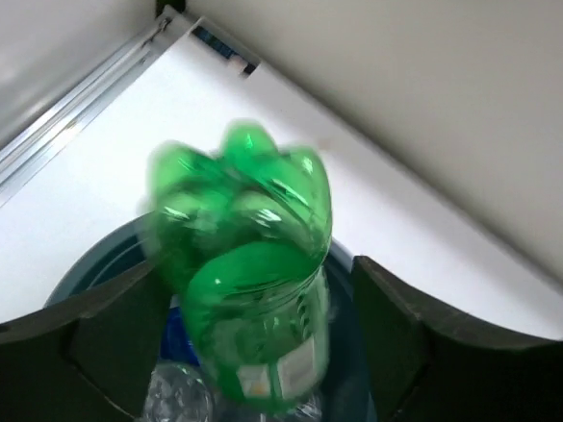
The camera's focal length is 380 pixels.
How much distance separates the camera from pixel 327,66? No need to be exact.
About 53 cm.
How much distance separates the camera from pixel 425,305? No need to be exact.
About 9 cm.
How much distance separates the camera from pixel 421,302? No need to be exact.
About 10 cm.
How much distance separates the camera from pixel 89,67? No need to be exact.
About 54 cm.
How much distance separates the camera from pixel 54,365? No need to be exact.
About 7 cm.
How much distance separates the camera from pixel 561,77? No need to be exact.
About 37 cm.
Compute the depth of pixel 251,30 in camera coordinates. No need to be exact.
That's 56 cm.
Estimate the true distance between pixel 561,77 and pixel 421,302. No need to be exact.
39 cm
